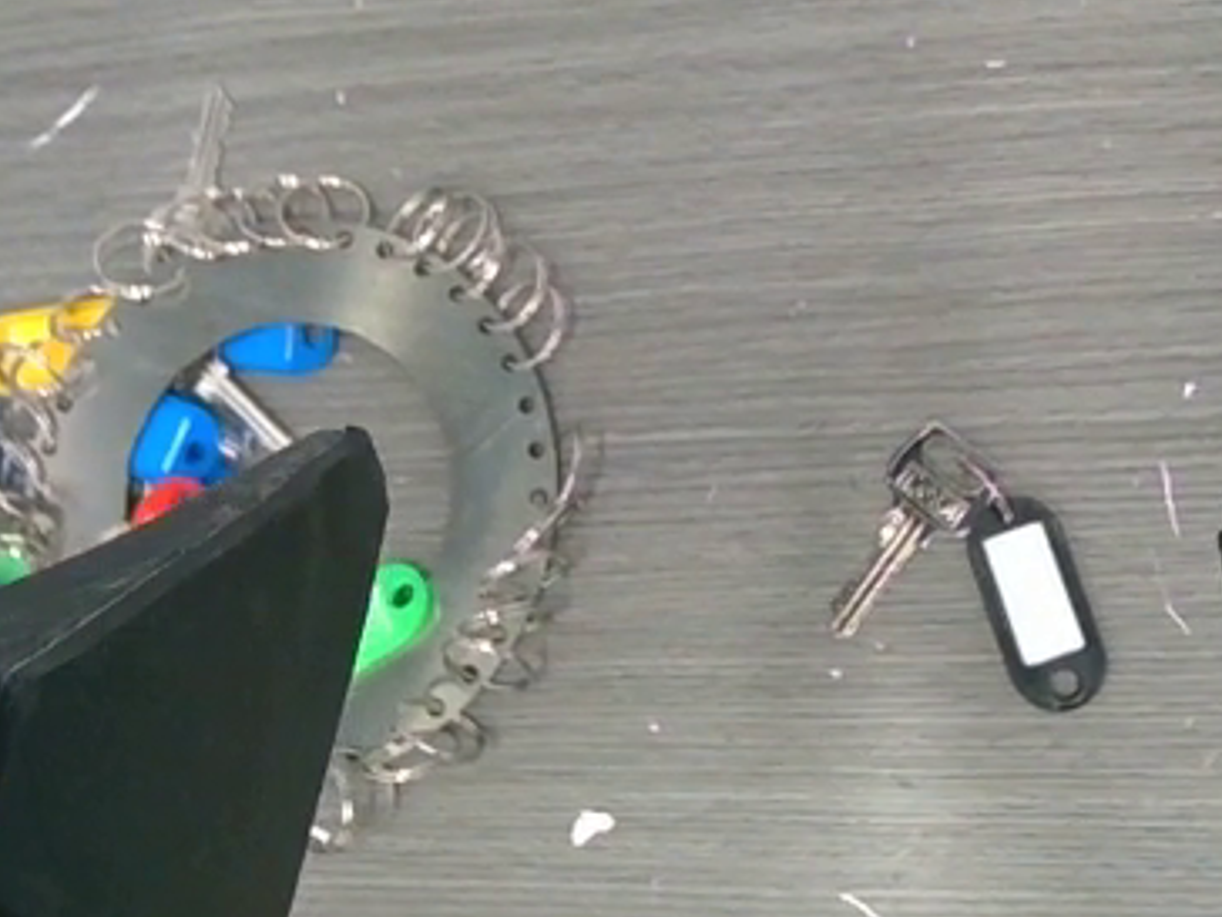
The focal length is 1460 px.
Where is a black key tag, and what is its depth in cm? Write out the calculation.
Pixel: (1025, 572)
Endpoints: (1002, 502), (1070, 706)
Span in the image = sqrt((1070 - 1002)^2 + (706 - 502)^2) = 215 px
Actual span ≈ 4.7 cm
Depth = focal length * actual span / span in the image = 1460 * 4.7 / 215 = 31.9 cm
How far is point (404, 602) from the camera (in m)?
0.351
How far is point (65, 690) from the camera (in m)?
0.089
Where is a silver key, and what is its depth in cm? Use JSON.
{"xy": [934, 471], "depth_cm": 33.7}
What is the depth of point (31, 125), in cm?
40.2
